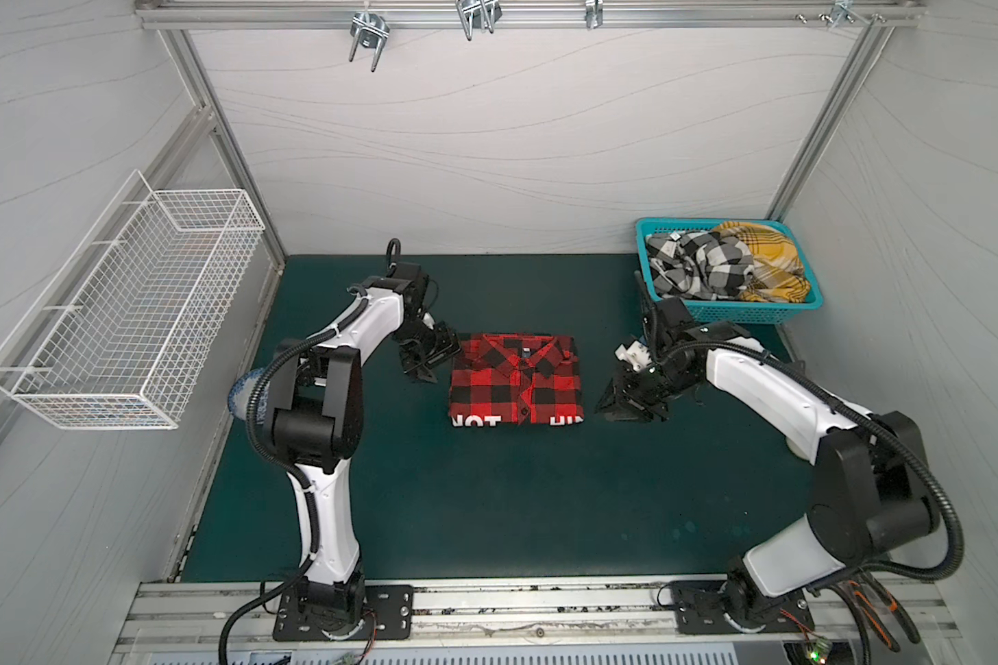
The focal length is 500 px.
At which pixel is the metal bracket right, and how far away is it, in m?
(844, 9), 0.790 m
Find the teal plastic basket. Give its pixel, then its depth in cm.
(728, 270), 105.3 cm
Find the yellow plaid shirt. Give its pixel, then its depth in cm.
(778, 273), 107.0 cm
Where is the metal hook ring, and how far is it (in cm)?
(594, 19), 80.5 cm
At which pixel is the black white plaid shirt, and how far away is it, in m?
(727, 262), 1.065 m
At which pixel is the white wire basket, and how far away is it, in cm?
(130, 330), 70.2 cm
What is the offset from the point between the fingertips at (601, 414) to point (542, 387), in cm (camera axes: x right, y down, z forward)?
-9.2, -2.8, 10.6
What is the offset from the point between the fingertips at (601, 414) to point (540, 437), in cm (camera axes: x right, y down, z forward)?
-9.7, 6.4, 8.9
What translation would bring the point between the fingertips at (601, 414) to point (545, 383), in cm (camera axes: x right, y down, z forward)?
-8.3, -3.2, 12.3
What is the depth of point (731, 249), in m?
1.089
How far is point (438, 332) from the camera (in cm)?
90.0
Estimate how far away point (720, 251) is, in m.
1.086
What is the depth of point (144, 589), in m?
0.780
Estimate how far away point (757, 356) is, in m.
0.584
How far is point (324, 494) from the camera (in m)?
0.577
